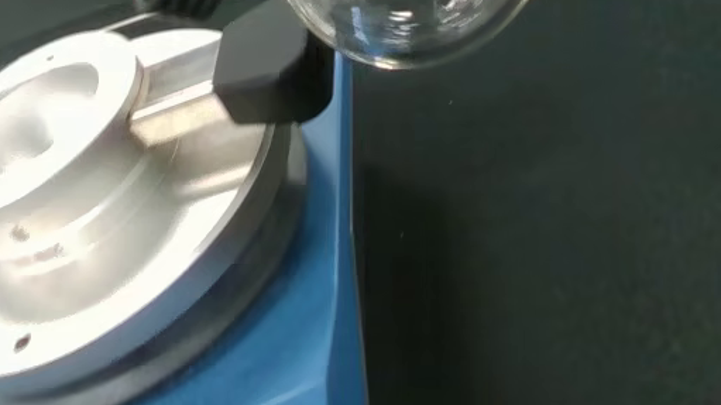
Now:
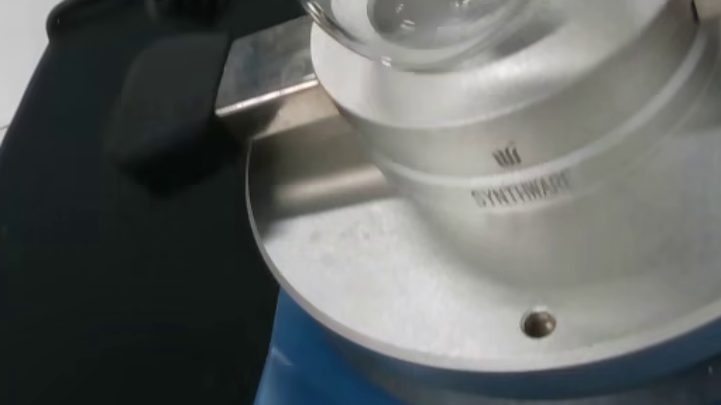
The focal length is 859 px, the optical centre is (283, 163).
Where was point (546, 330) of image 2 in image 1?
[23, 346]
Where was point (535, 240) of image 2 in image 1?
[43, 290]
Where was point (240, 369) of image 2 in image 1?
out of view
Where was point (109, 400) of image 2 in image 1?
out of view
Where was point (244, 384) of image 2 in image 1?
out of view
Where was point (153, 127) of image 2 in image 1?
out of view
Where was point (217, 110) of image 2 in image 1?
out of view
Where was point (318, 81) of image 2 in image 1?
out of view
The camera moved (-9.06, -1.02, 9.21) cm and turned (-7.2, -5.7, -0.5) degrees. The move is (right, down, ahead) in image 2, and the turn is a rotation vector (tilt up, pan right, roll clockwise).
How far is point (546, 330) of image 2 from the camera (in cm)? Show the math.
Match in image 1: (23, 346)
Lens distortion: small
Without the rotation = (23, 346) rotated by (7.2, 5.7, 0.5) degrees = (117, 231)
Parallax in x = 117 - 546 = -429 px
Pixels from centre = 117 - 283 = -166 px
Depth = (focal length × move right - pixels from centre × move ahead) / parallax = (859 × (-9.06) - (-166) × 9.21) / (-429) = (-7782.54 - (-1528.86)) / (-429) = -6253.68 / (-429) = 14.6 cm
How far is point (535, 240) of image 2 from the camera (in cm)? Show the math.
Match in image 1: (43, 290)
Lens distortion: small
Without the rotation = (43, 290) rotated by (7.2, 5.7, 0.5) degrees = (134, 178)
Parallax in x = 134 - 535 = -401 px
Pixels from centre = 134 - 283 = -149 px
Depth = (focal length × move right - pixels from centre × move ahead) / parallax = (859 × (-9.06) - (-149) × 9.21) / (-401) = (-7782.54 - (-1372.29)) / (-401) = -6410.25 / (-401) = 16.0 cm
